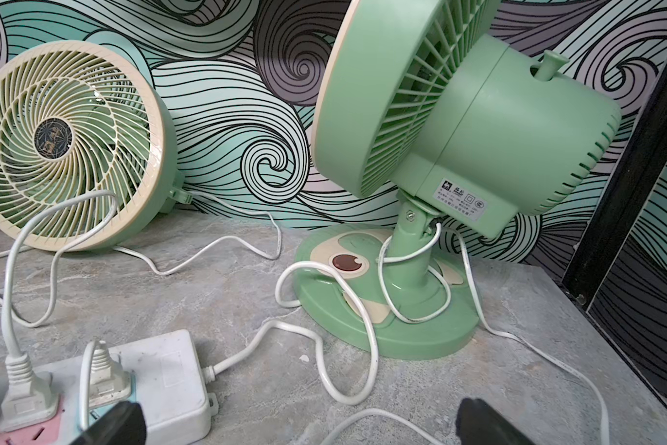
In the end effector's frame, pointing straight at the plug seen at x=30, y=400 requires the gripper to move down.
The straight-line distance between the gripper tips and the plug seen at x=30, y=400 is 20.7 centimeters.
